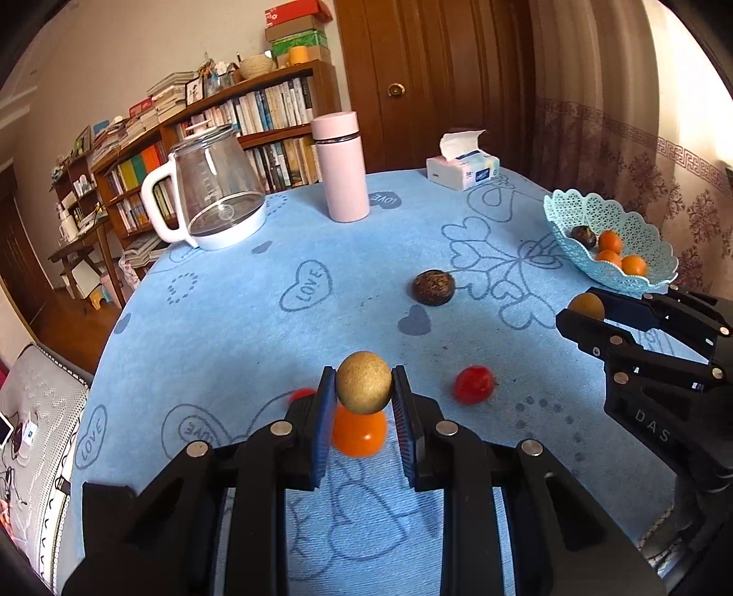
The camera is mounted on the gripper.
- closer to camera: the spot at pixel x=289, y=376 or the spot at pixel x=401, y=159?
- Closer: the spot at pixel x=289, y=376
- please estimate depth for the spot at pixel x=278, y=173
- Close to 1101mm.
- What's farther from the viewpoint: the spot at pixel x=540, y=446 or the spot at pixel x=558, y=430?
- Farther: the spot at pixel x=558, y=430
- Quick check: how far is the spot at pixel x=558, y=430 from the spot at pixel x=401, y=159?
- approx 1233mm
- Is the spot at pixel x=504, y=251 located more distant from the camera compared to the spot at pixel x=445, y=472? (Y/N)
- Y
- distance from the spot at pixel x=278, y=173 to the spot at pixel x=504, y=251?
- 1080mm
